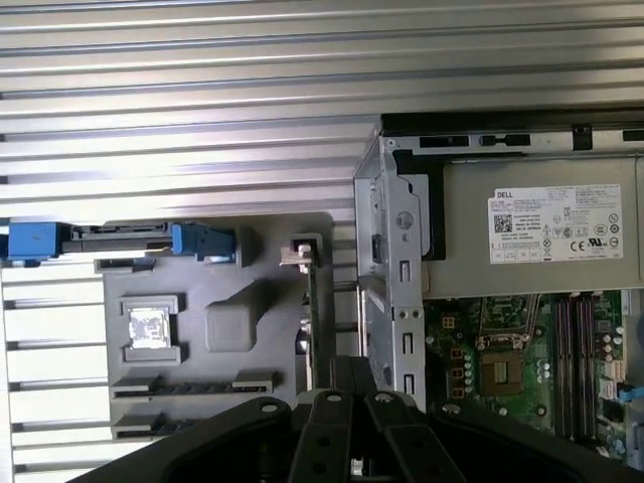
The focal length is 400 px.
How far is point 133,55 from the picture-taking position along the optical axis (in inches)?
14.76

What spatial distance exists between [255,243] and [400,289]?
193 millimetres

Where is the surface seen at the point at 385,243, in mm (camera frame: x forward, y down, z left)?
(218, -2, -35)

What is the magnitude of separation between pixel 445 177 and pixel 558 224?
7.1cm

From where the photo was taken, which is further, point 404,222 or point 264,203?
point 264,203

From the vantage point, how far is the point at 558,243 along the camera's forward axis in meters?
0.225

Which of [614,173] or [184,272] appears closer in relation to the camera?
[614,173]

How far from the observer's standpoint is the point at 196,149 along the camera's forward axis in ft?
1.235

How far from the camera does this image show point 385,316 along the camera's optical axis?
0.225m

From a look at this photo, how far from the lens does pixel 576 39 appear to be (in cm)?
37.6

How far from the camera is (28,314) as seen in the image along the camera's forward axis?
377 millimetres

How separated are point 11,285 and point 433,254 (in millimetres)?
395

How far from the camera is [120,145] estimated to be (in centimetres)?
37.6

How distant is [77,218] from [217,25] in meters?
0.227

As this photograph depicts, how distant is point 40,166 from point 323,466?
1.374ft

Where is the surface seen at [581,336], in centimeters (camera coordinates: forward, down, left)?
(36.4, 8.4, -23.9)

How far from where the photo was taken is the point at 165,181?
1.235ft

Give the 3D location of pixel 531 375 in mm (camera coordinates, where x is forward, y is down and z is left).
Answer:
(371, 122, -197)

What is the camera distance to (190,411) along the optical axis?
369mm

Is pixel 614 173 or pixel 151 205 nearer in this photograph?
pixel 614 173

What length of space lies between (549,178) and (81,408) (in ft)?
1.442
